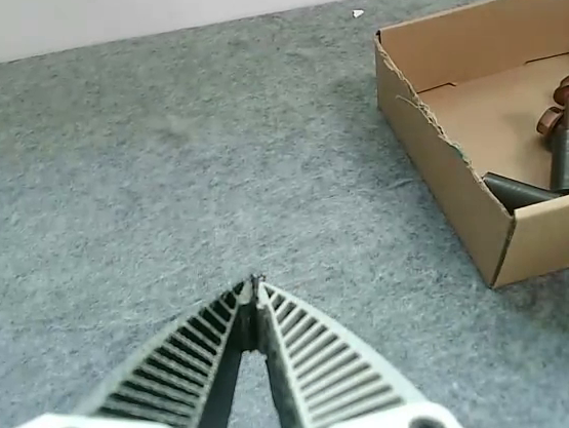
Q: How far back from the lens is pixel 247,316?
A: Close to 4.7 in.
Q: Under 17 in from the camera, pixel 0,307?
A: yes
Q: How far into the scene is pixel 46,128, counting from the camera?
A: 14.1 in or so.
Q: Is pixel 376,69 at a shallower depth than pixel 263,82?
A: yes
